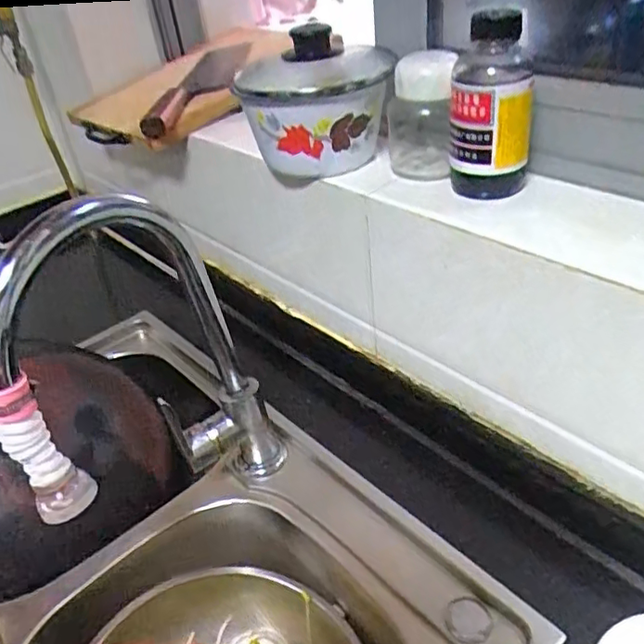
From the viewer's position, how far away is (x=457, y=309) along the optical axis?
54.6 centimetres

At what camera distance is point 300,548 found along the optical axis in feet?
2.251

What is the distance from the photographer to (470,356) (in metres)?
0.568

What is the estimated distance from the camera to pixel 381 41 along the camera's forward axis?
0.624m

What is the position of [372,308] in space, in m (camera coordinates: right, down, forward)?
(0.057, -0.015, 0.663)

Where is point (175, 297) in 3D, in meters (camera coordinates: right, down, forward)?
(-0.318, -0.053, 1.275)

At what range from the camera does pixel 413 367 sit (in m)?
0.640

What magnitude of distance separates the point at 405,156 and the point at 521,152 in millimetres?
134

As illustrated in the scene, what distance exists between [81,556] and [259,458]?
0.682ft

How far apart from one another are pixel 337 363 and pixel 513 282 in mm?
308

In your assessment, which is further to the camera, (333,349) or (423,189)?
(333,349)

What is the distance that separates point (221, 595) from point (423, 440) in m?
0.285

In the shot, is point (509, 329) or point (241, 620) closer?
point (509, 329)

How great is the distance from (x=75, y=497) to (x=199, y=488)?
0.258 meters

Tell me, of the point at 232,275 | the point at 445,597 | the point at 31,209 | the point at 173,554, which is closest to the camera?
the point at 445,597

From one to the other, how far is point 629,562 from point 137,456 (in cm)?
53.0

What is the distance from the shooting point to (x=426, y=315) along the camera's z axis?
58.8 cm

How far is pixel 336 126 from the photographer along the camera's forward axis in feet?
1.795

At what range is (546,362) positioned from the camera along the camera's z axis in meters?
0.497

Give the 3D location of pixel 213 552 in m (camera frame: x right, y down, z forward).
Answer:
(-0.120, 0.257, 0.652)

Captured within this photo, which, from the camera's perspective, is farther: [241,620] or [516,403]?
[241,620]

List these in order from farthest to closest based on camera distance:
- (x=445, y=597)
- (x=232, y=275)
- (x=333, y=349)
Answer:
(x=232, y=275) > (x=333, y=349) > (x=445, y=597)

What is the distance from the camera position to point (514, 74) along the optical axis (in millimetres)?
480
